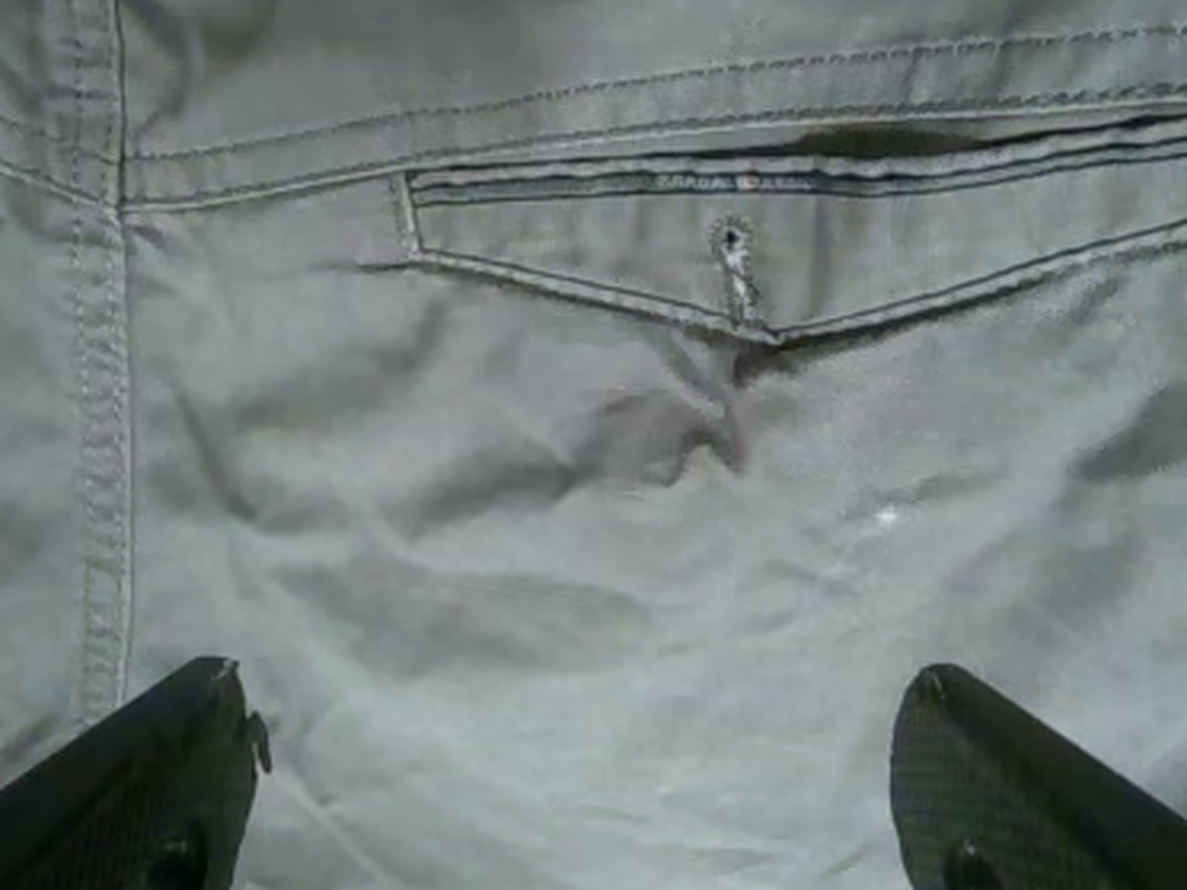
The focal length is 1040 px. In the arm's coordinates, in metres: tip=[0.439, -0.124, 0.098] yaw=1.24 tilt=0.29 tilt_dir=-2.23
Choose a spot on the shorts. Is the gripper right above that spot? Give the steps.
Shorts: at (674, 403)
Spot straight below the gripper: (730, 343)
Error right in the picture: about -0.010 m
Error up in the picture: about -0.013 m
Picture right, in the arm's axes = (cos(yaw), sin(yaw)) = (cos(1.24), sin(1.24)) = (0.325, 0.946)
Picture up, in the arm's axes = (-sin(yaw), cos(yaw)) = (-0.946, 0.325)
Move = error right * picture right + error up * picture up = -0.010 * (0.325, 0.946) + (-0.013) * (-0.946, 0.325) = (0.009, -0.014) m
Goal = tip + move = (0.439, -0.124) + (0.009, -0.014) = (0.448, -0.138) m
Length of the move = sqrt(0.009^2 + (-0.014)^2) = 0.017 m
Lined up (within 0.02 m)? 0.017 < 0.02, so yes
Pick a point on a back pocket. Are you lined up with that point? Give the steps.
Back pocket: at (840, 196)
Spot straight below the gripper: (730, 343)
Error right in the picture: about 0.017 m
Error up in the picture: about 0.029 m
Picture right, in the arm's axes = (cos(yaw), sin(yaw)) = (cos(1.24), sin(1.24)) = (0.325, 0.946)
Picture up, in the arm's axes = (-sin(yaw), cos(yaw)) = (-0.946, 0.325)
Move = error right * picture right + error up * picture up = 0.017 * (0.325, 0.946) + 0.029 * (-0.946, 0.325) = (-0.022, 0.026) m
Goal = tip + move = (0.439, -0.124) + (-0.022, 0.026) = (0.417, -0.098) m
Length of the move = sqrt((-0.022)^2 + 0.026^2) = 0.034 m
Lined up (within 0.02 m)? 0.034 >= 0.02, so no
